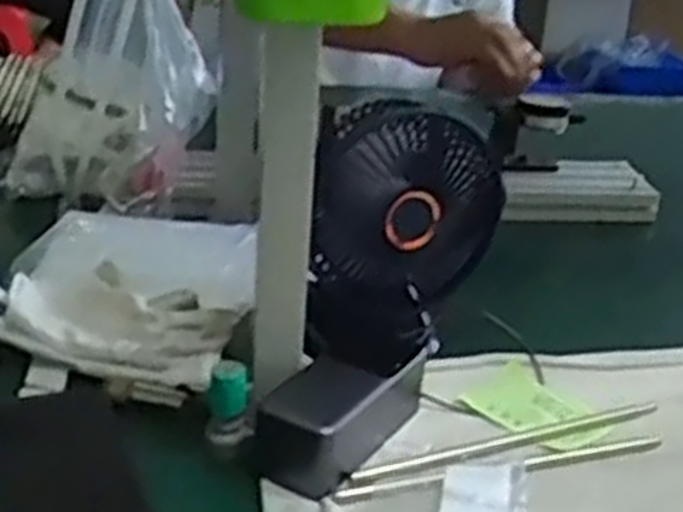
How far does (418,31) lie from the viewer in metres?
1.293

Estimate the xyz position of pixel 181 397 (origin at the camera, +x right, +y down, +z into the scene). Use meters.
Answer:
(-0.105, 0.094, 0.736)

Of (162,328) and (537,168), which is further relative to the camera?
(537,168)

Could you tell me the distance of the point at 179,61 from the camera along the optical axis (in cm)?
105.2

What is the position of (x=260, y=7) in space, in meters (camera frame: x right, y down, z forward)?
(-0.040, -0.123, 0.551)

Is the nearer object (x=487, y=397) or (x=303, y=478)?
(x=303, y=478)

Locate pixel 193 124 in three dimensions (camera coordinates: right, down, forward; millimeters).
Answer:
(-141, -127, 1075)

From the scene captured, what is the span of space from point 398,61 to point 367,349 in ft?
2.133

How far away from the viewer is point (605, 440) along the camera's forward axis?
73.6cm

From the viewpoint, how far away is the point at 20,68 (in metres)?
1.317

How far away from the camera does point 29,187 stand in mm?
1058

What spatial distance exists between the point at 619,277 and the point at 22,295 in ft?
1.910

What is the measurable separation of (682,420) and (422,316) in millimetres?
204

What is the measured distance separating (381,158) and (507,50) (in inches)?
21.67

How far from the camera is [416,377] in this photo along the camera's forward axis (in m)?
0.762

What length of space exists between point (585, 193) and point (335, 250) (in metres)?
0.429

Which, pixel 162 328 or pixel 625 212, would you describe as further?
pixel 625 212

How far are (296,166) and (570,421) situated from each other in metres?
0.267

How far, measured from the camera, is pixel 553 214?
1.143 meters

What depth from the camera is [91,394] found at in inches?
29.44

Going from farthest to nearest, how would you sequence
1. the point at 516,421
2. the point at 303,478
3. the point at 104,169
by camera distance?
1. the point at 104,169
2. the point at 516,421
3. the point at 303,478

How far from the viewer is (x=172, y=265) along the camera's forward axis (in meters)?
0.859

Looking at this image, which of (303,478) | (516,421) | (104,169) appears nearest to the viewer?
(303,478)
